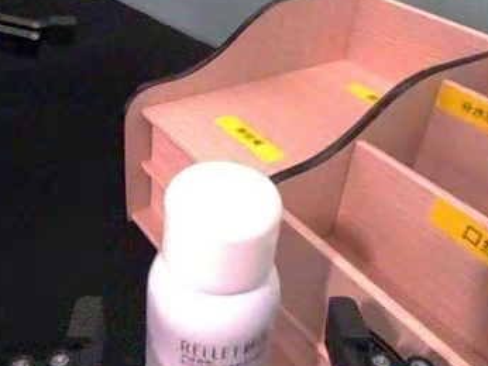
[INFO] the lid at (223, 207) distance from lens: 156 millimetres
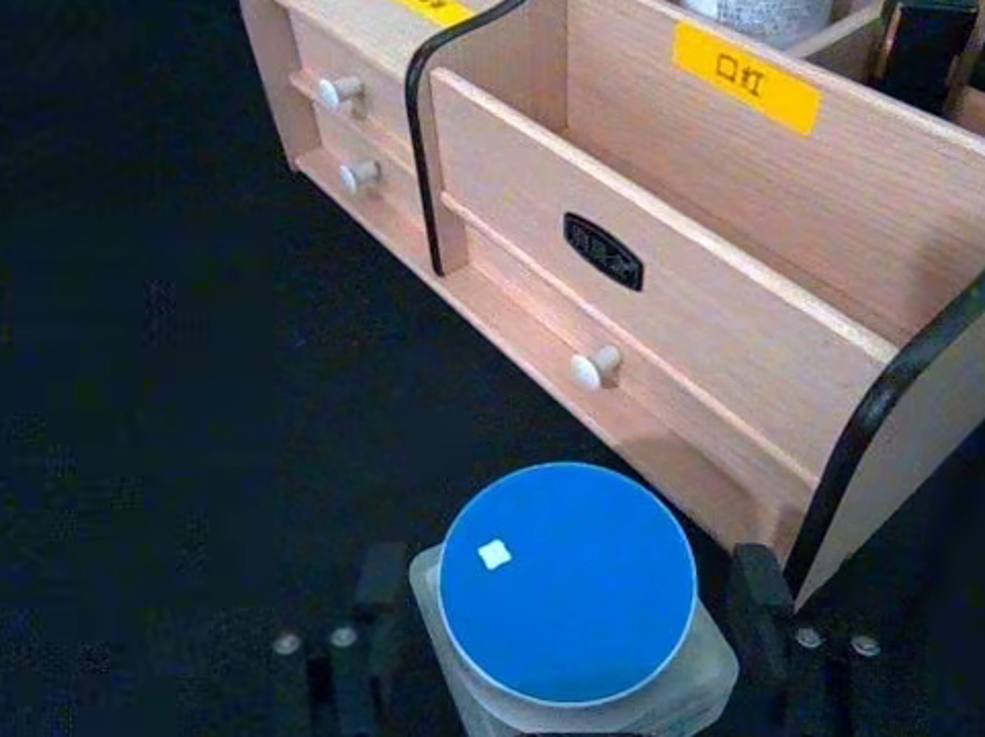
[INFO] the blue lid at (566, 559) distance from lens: 169 millimetres
